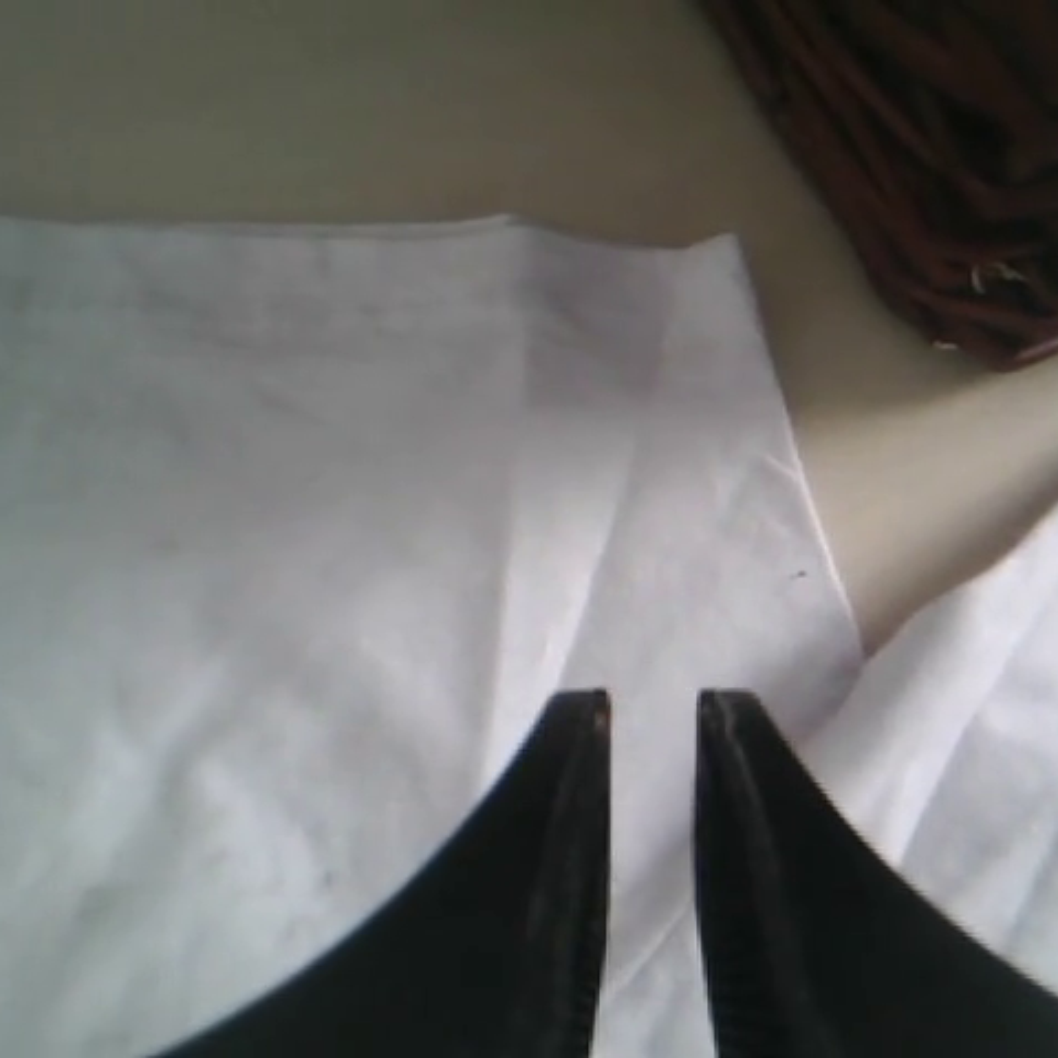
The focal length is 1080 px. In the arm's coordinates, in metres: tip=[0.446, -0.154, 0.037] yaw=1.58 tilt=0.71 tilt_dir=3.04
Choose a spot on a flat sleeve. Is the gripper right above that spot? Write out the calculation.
Flat sleeve: at (281, 439)
Where the gripper would land: (625, 803)
Gap right in the picture ≈ -0.061 m
Gap up in the picture ≈ 0.062 m
Picture right, in the arm's axes = (cos(yaw), sin(yaw)) = (cos(1.58), sin(1.58)) = (-0.009, 1.000)
Picture up, in the arm's axes = (-sin(yaw), cos(yaw)) = (-1.000, -0.009)
Move = gap right · picture right + gap up · picture up = -0.061 · (-0.009, 1.000) + 0.062 · (-1.000, -0.009) = (-0.061, -0.062) m
New position = tip + move = (0.446, -0.154) + (-0.061, -0.062) = (0.385, -0.216) m
Distance to move = √((-0.061)² + (-0.062)²) = 0.087 m
Lined up (within 0.02 m)? 0.087 ≥ 0.02, so no
